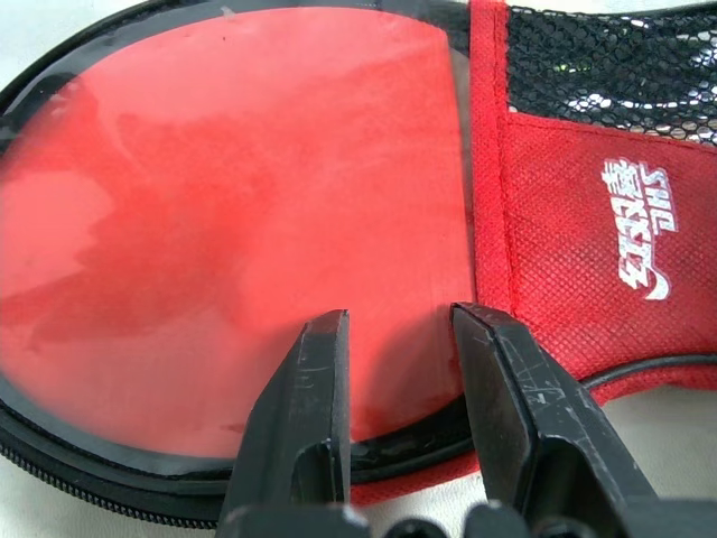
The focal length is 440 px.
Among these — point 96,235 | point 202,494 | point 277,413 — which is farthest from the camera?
point 96,235

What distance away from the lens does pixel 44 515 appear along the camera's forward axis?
0.096 meters

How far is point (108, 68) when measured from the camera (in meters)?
0.140

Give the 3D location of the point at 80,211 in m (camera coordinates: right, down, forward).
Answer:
(-0.078, -0.017, 0.123)

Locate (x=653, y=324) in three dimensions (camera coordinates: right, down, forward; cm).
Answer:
(7.2, 1.3, 10.6)

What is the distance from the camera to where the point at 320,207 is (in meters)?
0.123

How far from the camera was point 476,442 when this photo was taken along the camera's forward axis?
8.2 cm

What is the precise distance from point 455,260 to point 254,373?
5.7 centimetres

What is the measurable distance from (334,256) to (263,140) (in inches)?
1.74

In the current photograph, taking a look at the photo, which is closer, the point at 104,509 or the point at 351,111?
the point at 104,509

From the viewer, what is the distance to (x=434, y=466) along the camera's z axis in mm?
91

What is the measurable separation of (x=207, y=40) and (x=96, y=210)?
0.223ft

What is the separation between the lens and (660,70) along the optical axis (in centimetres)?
13.9

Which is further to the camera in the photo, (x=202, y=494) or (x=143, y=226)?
(x=143, y=226)

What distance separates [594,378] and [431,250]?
0.159ft

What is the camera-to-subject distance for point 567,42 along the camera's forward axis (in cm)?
14.3

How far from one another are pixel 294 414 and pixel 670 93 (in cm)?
15.0

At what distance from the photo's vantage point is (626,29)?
143mm

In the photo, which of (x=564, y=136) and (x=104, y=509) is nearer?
(x=104, y=509)

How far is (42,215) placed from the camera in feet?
0.399

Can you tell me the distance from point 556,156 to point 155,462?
131mm

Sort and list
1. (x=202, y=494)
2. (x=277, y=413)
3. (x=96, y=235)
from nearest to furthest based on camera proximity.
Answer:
1. (x=277, y=413)
2. (x=202, y=494)
3. (x=96, y=235)

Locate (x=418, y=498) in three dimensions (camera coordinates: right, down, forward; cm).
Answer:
(1.3, 4.9, 9.4)
